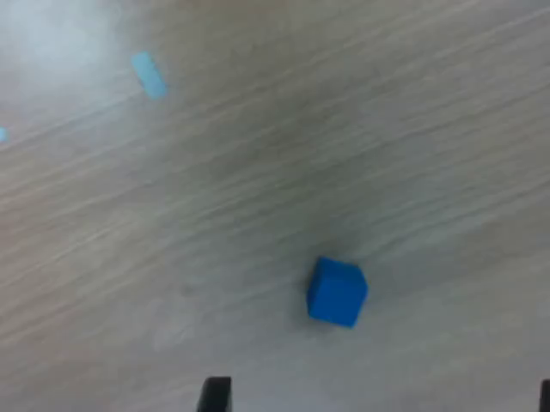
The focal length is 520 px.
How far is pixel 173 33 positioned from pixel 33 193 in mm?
114

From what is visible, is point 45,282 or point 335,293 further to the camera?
point 45,282

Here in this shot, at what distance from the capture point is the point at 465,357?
30.9cm

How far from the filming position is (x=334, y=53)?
0.271 m

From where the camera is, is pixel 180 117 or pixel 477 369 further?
pixel 477 369

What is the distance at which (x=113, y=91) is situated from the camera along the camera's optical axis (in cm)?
27.4

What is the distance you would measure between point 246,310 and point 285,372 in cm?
4.5

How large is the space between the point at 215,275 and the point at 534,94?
0.196m

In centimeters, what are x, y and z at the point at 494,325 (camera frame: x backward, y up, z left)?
(-30.5, -6.8, -12.7)

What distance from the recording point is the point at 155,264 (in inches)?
11.62

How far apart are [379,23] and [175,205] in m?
0.143

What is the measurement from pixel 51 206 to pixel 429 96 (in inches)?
8.26

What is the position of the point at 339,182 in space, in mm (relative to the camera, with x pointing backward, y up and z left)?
(-286, 14, -35)

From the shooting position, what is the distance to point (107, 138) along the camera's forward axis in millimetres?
280

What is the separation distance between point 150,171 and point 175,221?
0.031m

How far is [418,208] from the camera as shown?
0.290 m

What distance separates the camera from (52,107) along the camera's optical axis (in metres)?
0.276

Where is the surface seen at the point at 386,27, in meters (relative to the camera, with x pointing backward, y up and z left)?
(-0.269, 0.092, -0.057)

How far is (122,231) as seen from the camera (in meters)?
0.291

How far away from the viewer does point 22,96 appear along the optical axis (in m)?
0.274

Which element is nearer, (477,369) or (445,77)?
(445,77)
